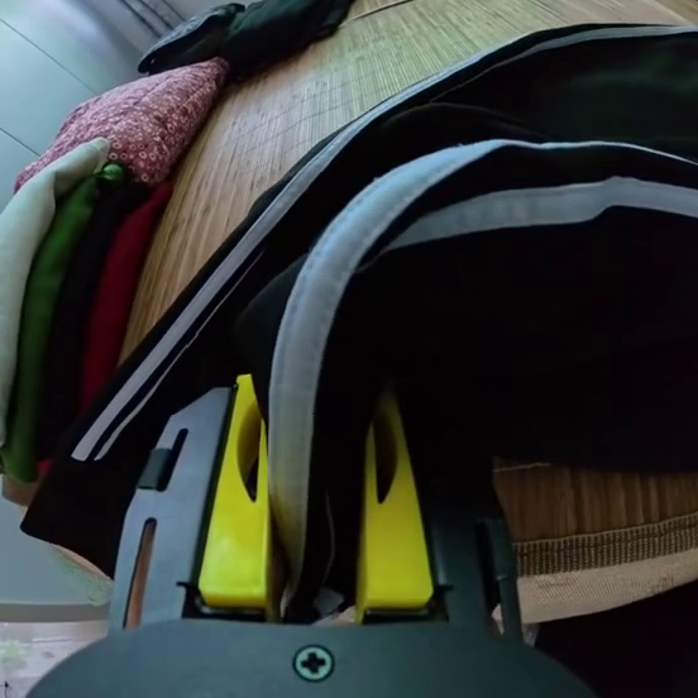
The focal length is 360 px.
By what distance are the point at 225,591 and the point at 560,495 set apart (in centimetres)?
16.0

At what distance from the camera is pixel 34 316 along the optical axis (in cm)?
27.0

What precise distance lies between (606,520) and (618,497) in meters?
0.013

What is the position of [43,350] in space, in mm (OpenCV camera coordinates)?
(-302, -6, 274)

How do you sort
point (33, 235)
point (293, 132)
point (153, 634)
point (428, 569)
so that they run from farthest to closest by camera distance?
1. point (293, 132)
2. point (33, 235)
3. point (428, 569)
4. point (153, 634)

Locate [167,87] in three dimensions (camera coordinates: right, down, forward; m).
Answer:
(-0.316, -0.493, 0.509)

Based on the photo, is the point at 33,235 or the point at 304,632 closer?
the point at 304,632

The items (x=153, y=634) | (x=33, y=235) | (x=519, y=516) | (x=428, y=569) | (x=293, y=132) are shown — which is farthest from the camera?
(x=293, y=132)

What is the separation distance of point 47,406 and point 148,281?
0.212 metres

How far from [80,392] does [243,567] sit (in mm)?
377

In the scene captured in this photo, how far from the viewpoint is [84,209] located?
34.6cm

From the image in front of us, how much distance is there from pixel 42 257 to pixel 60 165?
0.412 feet

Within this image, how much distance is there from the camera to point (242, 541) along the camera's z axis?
65mm

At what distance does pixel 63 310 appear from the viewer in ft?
1.009

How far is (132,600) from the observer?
52mm

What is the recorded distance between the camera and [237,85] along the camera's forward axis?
0.634 m

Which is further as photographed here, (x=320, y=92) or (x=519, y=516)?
(x=320, y=92)

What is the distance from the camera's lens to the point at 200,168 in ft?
1.635

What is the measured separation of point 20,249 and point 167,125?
0.365 meters

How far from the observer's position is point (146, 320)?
1.249 feet

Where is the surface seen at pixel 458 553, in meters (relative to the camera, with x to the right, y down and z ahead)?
(0.024, 0.043, 0.067)

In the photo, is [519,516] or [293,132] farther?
[293,132]

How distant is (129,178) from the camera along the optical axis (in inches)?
17.54
